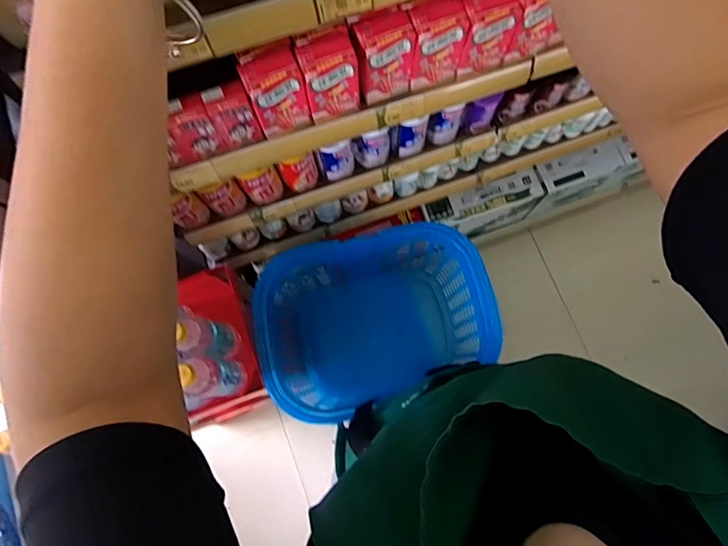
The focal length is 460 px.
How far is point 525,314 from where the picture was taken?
5.395 ft

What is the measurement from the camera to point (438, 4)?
21.58 inches

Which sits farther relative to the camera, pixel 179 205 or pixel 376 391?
pixel 376 391

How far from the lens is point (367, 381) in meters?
1.05

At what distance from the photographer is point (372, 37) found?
0.54 m

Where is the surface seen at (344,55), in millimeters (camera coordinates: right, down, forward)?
(-22, -251, 535)

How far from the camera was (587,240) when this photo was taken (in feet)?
4.61

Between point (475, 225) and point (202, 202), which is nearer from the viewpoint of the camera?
point (202, 202)

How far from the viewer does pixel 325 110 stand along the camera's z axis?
61.3 centimetres

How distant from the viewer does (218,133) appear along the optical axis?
0.59 metres

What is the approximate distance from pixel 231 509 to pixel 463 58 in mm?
1296

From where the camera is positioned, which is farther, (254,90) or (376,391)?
(376,391)

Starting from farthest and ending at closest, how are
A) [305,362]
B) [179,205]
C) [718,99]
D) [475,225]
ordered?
[475,225] → [305,362] → [179,205] → [718,99]

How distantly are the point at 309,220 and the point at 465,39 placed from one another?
51.0 cm

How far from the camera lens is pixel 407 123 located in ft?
2.41

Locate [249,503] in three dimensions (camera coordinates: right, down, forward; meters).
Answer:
(-0.327, 0.662, 1.342)

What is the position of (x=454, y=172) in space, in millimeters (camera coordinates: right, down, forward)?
(200, -222, 1009)

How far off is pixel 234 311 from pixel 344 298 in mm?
282

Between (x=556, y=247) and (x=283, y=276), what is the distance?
0.98 m

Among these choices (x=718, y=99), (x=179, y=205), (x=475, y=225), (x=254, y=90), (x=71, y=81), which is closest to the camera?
(x=71, y=81)

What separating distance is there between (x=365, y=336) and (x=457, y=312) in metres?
0.22

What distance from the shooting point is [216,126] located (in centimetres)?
57.5

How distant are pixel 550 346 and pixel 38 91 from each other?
1631 mm
